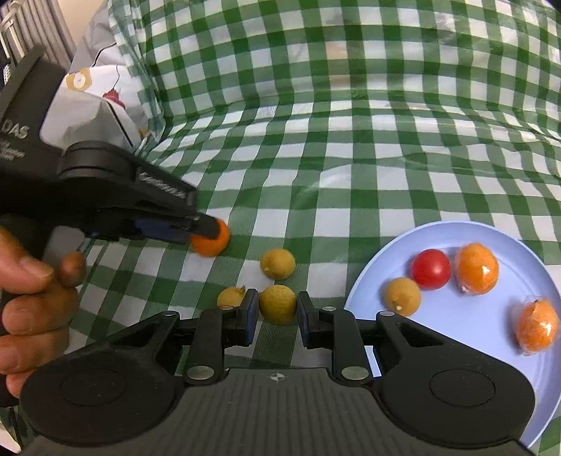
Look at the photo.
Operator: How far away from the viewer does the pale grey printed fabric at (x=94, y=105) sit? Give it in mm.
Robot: 303
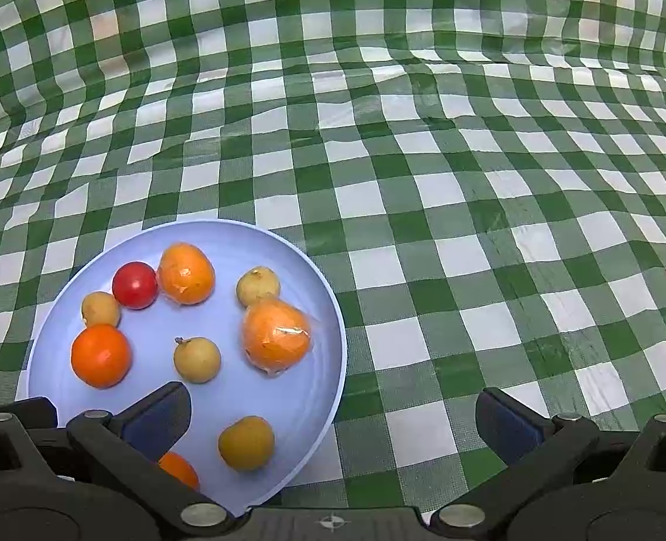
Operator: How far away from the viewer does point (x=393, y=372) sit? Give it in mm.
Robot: 242
